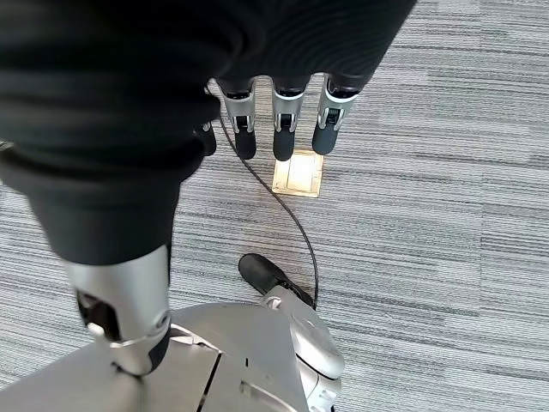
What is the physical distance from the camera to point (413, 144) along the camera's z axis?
1.833ft

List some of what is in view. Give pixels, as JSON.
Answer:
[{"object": "floor plate", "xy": [298, 174]}]

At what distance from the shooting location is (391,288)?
552 millimetres

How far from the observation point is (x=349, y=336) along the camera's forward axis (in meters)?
0.557

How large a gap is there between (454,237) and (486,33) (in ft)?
1.442

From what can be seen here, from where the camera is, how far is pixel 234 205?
1.910ft

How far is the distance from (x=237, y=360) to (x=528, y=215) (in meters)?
0.668

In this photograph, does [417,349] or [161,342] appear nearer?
[161,342]

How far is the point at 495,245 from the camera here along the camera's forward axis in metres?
0.535

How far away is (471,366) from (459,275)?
180mm

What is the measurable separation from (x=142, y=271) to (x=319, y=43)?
78mm

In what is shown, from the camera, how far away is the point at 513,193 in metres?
0.535

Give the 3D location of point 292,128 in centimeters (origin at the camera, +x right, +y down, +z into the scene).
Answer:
(2.0, -5.8, 17.3)

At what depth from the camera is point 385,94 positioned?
1.855 ft

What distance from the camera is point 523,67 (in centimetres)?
54.8

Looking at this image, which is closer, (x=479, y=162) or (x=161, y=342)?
(x=161, y=342)

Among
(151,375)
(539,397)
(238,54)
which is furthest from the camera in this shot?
(539,397)

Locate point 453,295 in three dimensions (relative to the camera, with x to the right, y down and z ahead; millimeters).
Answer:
(382, 153, 540)
